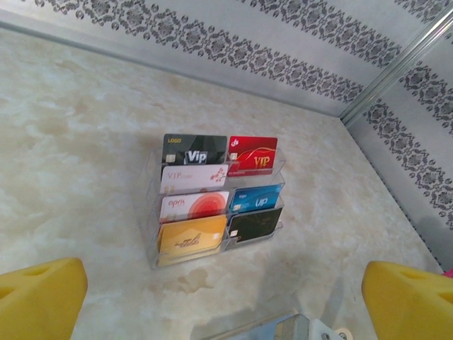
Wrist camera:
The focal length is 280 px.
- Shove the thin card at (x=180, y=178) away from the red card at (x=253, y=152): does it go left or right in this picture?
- left
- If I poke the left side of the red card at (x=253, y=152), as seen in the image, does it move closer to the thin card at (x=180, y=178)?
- no
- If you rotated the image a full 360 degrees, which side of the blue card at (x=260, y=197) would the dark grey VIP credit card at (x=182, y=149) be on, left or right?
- left
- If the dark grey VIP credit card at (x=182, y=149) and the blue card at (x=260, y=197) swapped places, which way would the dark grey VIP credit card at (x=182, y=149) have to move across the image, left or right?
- right
